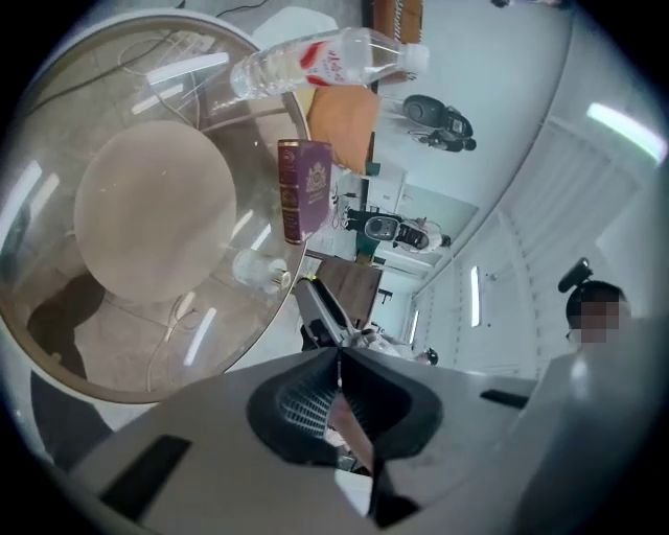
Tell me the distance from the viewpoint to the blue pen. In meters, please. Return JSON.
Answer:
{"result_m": null}
